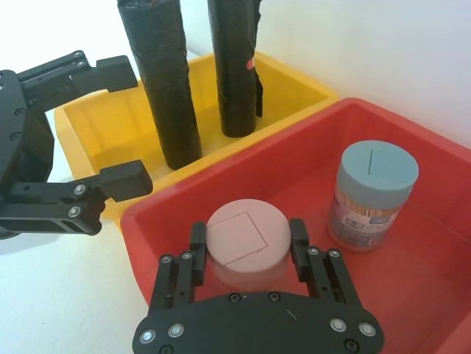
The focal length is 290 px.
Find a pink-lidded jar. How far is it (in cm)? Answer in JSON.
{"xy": [243, 248], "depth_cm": 15.3}
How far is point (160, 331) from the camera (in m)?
0.101
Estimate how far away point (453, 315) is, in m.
0.203
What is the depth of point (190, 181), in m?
0.212
